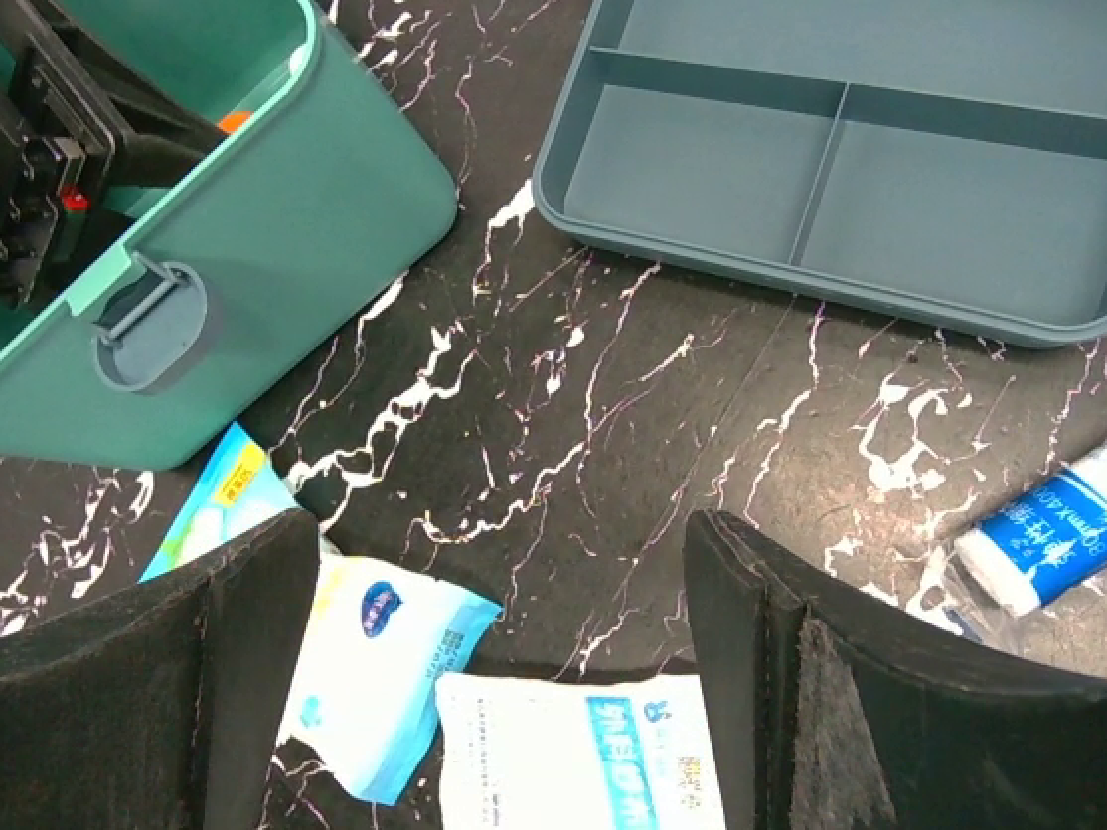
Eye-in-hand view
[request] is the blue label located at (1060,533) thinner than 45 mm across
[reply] yes
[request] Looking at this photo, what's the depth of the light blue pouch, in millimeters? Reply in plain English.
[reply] The depth is 309 mm.
